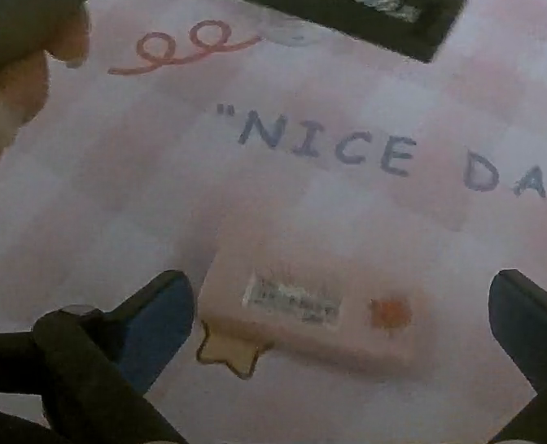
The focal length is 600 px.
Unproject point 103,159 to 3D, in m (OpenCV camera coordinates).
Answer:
(-0.065, -0.022, 0.224)

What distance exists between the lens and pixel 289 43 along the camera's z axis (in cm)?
24.5

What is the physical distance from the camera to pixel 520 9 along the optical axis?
0.814 feet

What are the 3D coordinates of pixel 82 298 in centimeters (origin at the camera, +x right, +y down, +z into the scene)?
(-6.4, 2.7, 19.7)

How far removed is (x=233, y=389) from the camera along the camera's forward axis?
0.590 feet

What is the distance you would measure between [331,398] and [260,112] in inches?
4.35

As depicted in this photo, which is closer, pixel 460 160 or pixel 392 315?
pixel 392 315

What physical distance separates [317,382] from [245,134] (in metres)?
0.096

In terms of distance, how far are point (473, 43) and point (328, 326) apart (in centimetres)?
14.3

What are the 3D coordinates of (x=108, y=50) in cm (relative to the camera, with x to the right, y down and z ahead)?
(-7.4, -7.3, 25.3)

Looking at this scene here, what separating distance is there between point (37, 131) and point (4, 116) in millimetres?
128

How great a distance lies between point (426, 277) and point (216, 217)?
0.073m

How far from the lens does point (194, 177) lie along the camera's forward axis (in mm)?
217

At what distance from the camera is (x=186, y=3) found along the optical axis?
264mm

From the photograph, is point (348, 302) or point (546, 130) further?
point (546, 130)

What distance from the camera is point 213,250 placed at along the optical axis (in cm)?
20.2

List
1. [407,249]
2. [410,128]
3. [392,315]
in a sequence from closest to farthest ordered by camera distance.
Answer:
[392,315] → [407,249] → [410,128]

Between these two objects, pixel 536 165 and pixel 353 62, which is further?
pixel 353 62

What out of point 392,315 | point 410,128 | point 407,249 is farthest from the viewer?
point 410,128

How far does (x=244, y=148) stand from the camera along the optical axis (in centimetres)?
22.2

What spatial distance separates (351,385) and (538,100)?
0.134m

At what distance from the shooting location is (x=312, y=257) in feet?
0.592

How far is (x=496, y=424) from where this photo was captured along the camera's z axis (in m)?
0.166
